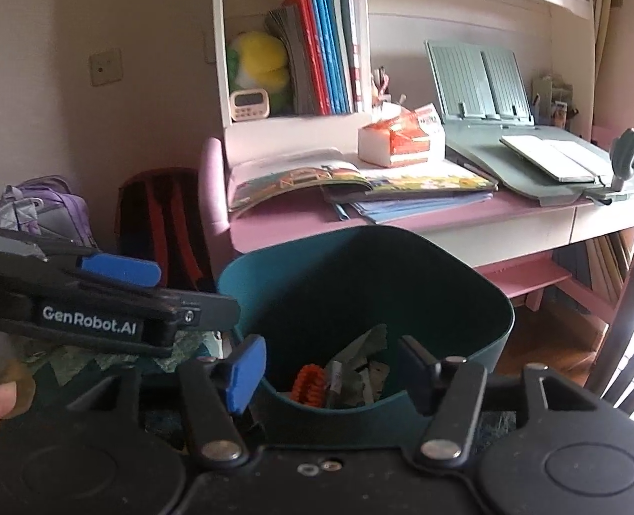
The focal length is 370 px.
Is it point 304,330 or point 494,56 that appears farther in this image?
point 494,56

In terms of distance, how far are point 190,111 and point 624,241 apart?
137.2cm

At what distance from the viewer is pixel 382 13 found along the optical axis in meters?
0.80

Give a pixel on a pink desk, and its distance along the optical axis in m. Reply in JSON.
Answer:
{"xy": [291, 227], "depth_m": 0.449}

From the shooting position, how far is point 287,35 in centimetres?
65.0

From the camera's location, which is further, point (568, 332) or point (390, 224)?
point (568, 332)

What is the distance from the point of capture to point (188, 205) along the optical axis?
0.86 meters

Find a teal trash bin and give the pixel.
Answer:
[505, 326]

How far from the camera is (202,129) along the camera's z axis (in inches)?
33.67

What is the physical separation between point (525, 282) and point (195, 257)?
108.0 cm

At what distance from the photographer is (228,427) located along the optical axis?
6.3 centimetres

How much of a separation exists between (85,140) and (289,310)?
0.76m

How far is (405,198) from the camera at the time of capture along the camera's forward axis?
0.49 m

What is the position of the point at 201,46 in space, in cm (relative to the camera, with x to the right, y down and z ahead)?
(-28.8, -51.1, 76.8)

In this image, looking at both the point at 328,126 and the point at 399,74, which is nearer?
the point at 328,126

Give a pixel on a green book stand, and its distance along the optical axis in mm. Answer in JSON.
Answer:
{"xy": [480, 82], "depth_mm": 820}

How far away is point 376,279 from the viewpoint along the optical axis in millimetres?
447

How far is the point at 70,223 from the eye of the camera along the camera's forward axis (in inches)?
27.48

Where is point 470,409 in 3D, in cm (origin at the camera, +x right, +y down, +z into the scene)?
(3.2, 3.2, 6.8)

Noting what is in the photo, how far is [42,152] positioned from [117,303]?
3.196 feet
